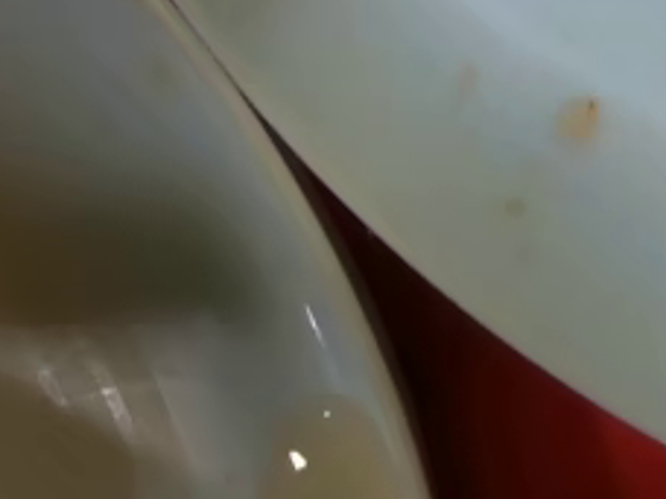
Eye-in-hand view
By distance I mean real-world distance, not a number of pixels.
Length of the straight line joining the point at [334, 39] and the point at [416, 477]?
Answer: 1.7 in.
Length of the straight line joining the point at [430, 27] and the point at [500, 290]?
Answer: 1.0 in.
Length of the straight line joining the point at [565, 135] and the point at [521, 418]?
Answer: 1.0 in.
